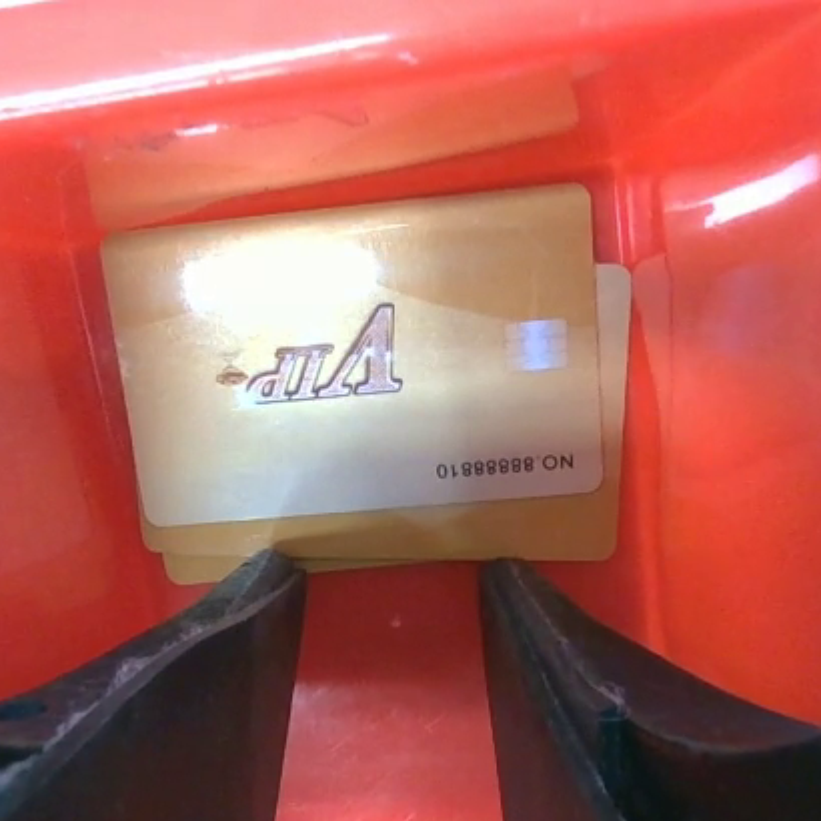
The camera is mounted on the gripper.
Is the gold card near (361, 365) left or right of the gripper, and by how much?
left by 0.5 cm
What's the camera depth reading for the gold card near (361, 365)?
around 13.4 cm
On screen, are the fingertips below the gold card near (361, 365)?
yes
